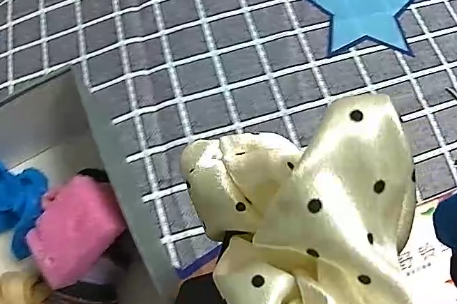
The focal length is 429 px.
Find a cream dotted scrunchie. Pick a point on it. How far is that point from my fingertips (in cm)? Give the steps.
Where the fingertips would meet: at (289, 246), depth ≈ 13.1 cm
Cream dotted scrunchie: at (312, 260), depth ≈ 7.7 cm
Ahead = object depth - fingertip depth = 7.7 - 13.1 = -5.4 cm
Right of the fingertips ≈ 0.4 cm
Down from the fingertips ≈ -1.1 cm
Total distance = sqrt(ahead^2 + right^2 + down^2) = sqrt((-5.4)^2 + 0.4^2 + (-1.1)^2) = 5.5 cm
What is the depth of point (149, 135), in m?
0.361
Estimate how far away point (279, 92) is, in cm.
38.5
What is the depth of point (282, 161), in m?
0.090
